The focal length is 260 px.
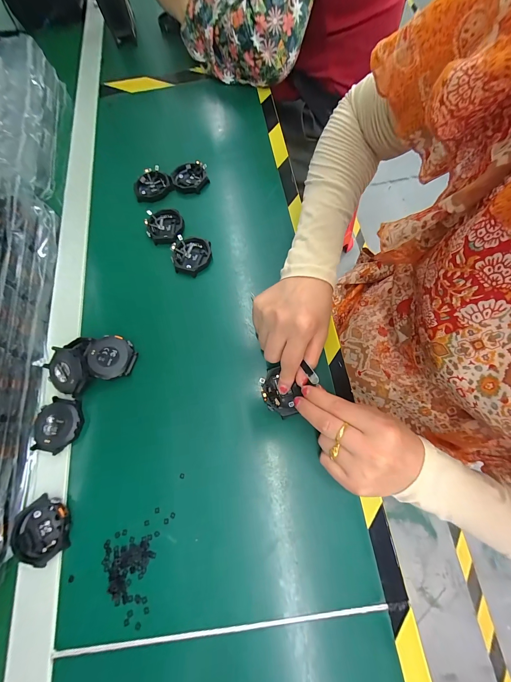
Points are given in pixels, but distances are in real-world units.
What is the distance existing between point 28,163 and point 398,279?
0.543 meters

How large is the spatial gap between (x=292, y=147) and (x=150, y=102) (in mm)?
313

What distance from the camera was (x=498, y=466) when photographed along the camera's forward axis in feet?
0.826

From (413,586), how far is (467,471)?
95.3 centimetres

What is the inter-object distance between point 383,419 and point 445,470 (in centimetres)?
8.1

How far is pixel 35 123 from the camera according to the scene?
39.1cm

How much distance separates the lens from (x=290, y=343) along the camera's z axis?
24.2 centimetres

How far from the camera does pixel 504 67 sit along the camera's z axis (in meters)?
0.127

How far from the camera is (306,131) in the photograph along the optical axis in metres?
0.593

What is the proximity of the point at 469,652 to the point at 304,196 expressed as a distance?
4.441ft

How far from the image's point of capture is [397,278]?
1.105 feet

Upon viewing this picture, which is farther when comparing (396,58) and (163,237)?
(163,237)

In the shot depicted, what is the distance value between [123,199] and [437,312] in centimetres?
56.0

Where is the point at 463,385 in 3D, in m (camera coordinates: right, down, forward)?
(0.175, 0.037, 0.217)

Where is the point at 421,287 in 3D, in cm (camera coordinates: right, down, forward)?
(15.9, -5.1, 24.7)

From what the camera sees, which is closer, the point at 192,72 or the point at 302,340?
the point at 302,340

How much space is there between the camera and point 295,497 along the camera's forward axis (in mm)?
243

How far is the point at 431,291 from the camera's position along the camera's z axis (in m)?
0.221

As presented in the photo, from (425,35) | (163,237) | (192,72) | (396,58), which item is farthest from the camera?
(192,72)

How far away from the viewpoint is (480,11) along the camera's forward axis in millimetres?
144

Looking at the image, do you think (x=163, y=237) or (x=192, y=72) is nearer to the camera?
(x=163, y=237)

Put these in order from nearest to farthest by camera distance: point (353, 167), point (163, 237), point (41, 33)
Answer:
point (353, 167), point (163, 237), point (41, 33)

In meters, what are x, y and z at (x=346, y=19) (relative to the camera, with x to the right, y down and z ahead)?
(0.159, -0.557, 0.448)
